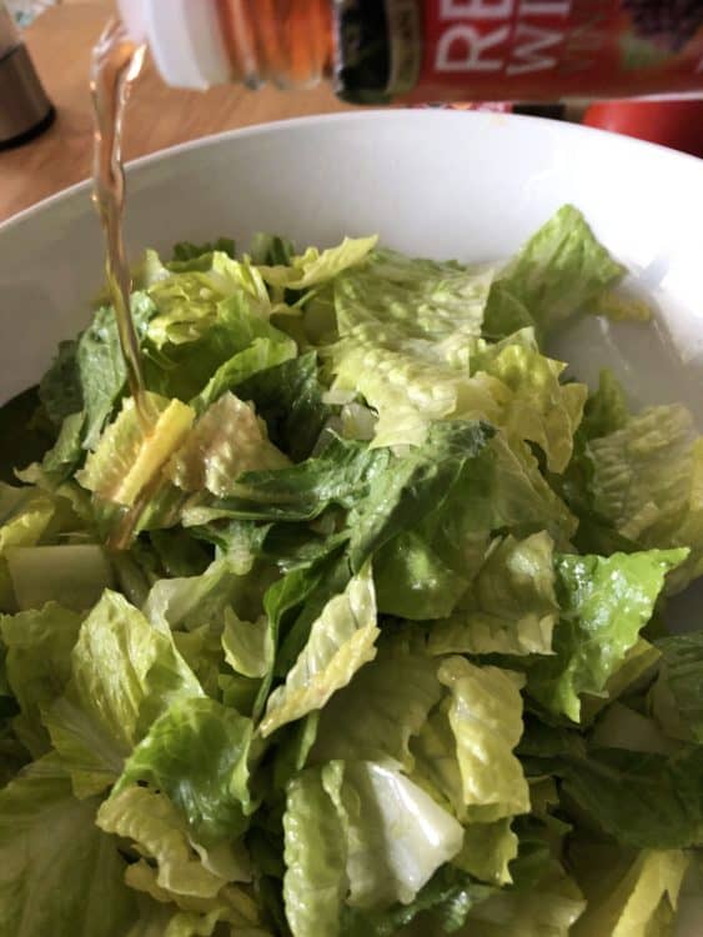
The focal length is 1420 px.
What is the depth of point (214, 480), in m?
0.46
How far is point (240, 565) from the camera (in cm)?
45.0
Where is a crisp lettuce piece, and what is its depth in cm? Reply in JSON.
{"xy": [114, 691], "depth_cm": 43.7}
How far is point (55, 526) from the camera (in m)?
0.50
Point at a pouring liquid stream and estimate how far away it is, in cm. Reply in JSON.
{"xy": [109, 206], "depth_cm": 42.8}
